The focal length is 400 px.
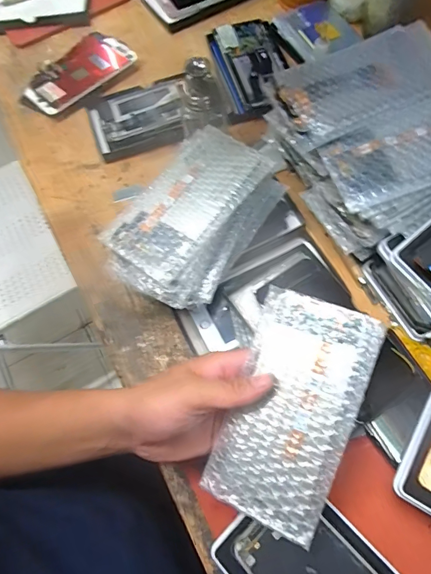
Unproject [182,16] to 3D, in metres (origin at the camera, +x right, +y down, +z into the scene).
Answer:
(-0.049, -0.426, 0.654)

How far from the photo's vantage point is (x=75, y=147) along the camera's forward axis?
56.0 cm

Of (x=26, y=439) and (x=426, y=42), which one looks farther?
(x=426, y=42)

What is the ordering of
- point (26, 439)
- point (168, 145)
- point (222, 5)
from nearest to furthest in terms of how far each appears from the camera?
point (26, 439)
point (168, 145)
point (222, 5)

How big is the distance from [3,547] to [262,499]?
0.175 m

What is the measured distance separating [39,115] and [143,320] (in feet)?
1.170

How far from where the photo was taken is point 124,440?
311 millimetres

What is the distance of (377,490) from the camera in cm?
34.0

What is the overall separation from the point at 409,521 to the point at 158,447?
22.9 centimetres

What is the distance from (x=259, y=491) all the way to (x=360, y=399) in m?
0.104

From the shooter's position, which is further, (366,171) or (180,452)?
(366,171)

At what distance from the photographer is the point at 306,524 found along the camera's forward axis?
276 millimetres

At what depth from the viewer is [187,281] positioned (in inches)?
14.85

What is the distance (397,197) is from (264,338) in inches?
7.36

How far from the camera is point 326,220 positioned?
17.08 inches

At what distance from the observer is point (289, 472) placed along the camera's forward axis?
286 millimetres

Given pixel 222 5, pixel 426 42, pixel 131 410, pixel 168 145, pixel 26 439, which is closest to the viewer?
pixel 131 410

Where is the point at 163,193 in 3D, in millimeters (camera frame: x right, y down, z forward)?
(-49, -91, 403)

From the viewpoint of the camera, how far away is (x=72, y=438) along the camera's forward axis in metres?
0.328

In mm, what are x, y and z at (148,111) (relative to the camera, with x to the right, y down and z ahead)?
(-87, -234, 553)

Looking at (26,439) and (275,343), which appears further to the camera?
(26,439)

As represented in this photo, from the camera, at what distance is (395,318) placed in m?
0.408

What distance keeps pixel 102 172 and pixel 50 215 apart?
0.087 meters
